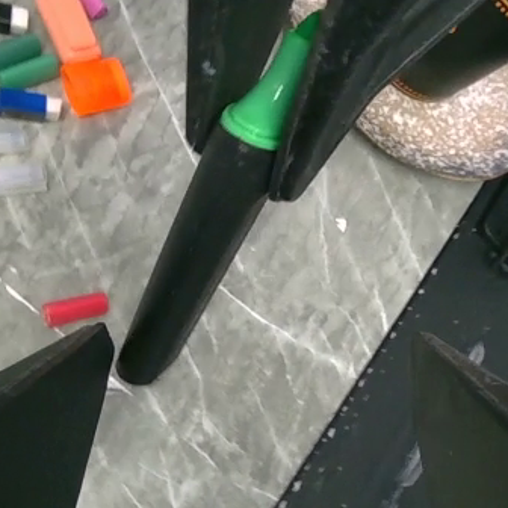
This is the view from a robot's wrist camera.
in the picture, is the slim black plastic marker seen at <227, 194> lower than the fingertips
No.
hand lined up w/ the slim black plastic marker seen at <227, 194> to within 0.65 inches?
No.
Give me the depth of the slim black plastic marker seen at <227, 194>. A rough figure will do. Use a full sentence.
The camera sees the slim black plastic marker seen at <227, 194> at a depth of 5 inches.
